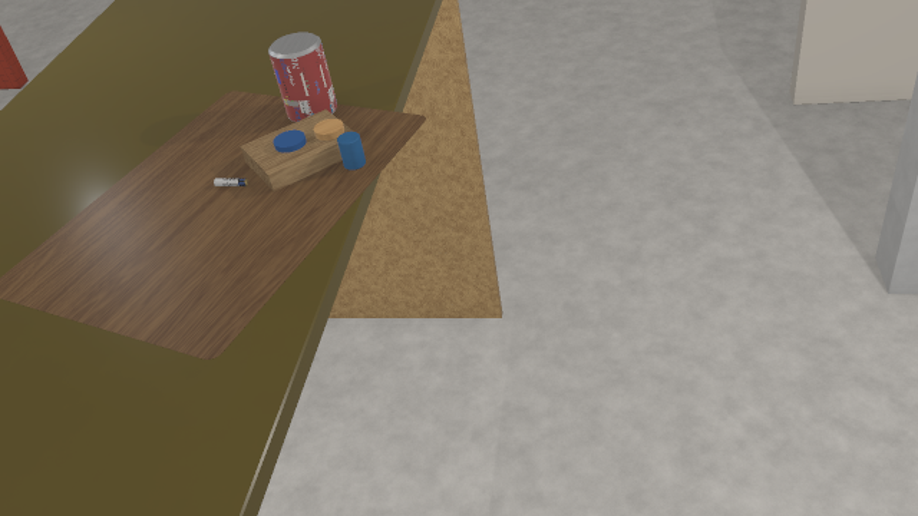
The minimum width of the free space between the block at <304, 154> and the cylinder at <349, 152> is 0.6cm.
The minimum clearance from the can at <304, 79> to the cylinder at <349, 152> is 12.0cm.
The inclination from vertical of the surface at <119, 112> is 90°.
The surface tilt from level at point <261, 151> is 0°.
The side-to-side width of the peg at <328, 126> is 4.0cm.
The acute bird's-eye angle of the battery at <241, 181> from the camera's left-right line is 10°.
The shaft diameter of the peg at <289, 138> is 4.3cm.
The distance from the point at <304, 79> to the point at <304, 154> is 12.9cm.
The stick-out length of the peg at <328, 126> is 1.0cm.
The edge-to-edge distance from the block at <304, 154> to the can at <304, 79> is 1.7cm.
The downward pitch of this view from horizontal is 39°.
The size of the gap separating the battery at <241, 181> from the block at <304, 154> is 1.7cm.
